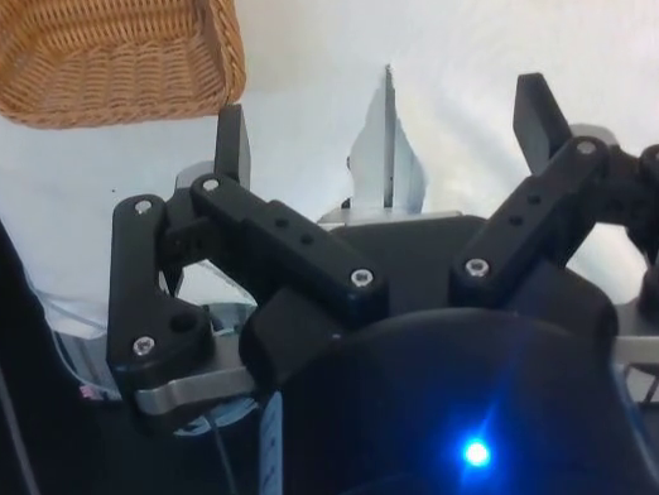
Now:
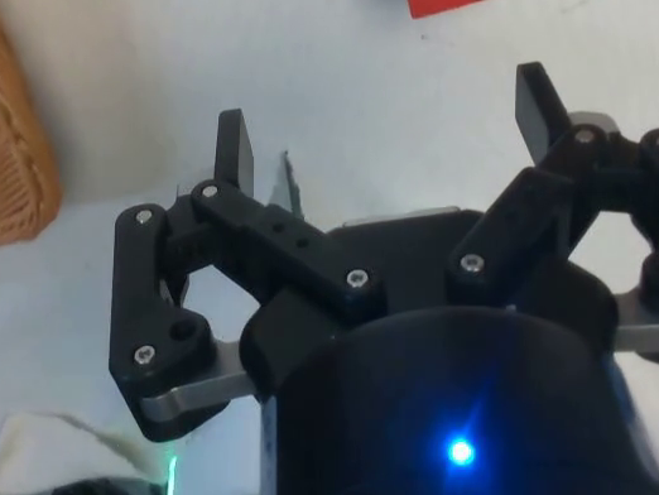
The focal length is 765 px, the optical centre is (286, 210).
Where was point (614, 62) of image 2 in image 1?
[630, 14]
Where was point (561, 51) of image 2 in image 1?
[594, 4]
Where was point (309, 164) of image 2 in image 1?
[404, 75]
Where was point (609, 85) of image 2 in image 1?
[625, 30]
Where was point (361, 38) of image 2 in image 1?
out of view
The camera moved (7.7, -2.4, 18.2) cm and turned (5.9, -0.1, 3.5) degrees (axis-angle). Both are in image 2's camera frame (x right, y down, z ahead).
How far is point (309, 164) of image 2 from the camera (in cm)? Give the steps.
Same point in image 1: (404, 75)
Lens distortion: small
Corrected for the turn = (404, 75) rotated by (-5.9, 0.1, -3.5) degrees = (398, 148)
Shift in x = 398 − 309 = 89 px
Pixels from centre = 398 − 286 = 112 px
Depth = (focal length × move right − pixels from centre × move ahead) ÷ shift = (765 × 7.7 − 112 × 18.2) ÷ 89 = (5890.5 − 2038.4) ÷ 89 = 3852.1 ÷ 89 = 43.3 cm
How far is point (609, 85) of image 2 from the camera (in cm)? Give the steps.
Same point in image 1: (625, 30)
Lens distortion: small
Corrected for the turn = (625, 30) rotated by (-5.9, 0.1, -3.5) degrees = (611, 91)
Shift in y = 91 − 85 = 6 px, too small to triangulate
Depth by eye ≈ 40.6 cm
